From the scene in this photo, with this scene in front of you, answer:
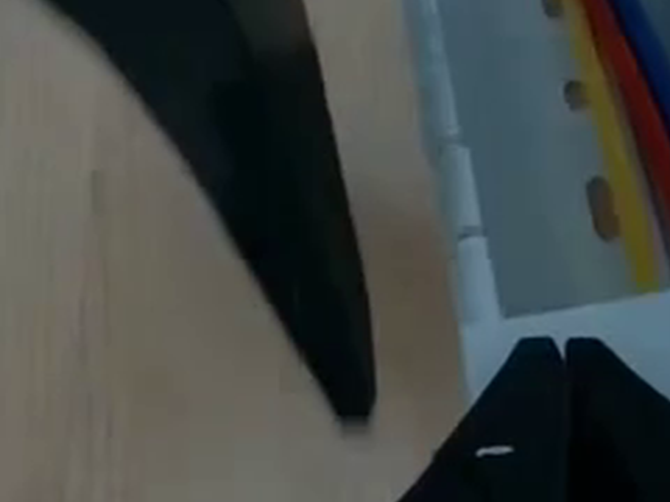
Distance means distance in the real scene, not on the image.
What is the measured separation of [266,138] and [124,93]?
0.298 ft

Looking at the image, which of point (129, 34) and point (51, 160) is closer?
point (129, 34)

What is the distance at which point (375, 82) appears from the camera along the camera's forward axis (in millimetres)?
181

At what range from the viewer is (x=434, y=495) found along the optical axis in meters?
0.068

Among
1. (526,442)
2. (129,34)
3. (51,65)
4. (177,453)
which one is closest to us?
(526,442)

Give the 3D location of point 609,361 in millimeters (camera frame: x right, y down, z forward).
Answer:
(29, 12, 93)

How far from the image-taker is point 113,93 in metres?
0.193

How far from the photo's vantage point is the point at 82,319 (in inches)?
7.04

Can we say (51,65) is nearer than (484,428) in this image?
No

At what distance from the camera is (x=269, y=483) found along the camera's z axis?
0.159 meters

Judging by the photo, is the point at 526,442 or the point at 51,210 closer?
the point at 526,442

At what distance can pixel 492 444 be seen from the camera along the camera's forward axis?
2.98 inches

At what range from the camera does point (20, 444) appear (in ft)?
0.571

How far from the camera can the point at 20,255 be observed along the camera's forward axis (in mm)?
186

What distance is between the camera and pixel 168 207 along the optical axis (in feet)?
0.597

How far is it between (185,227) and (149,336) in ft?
0.071

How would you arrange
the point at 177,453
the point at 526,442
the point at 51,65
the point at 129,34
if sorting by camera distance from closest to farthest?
1. the point at 526,442
2. the point at 129,34
3. the point at 177,453
4. the point at 51,65

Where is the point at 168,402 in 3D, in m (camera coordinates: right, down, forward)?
(-0.029, 0.027, 0.169)

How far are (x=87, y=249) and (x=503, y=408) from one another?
0.119 meters

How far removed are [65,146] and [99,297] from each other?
0.110 ft

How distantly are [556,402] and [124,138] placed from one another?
0.128 m

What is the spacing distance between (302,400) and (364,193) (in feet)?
0.133

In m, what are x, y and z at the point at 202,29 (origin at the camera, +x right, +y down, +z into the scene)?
(-0.014, -0.025, 0.103)
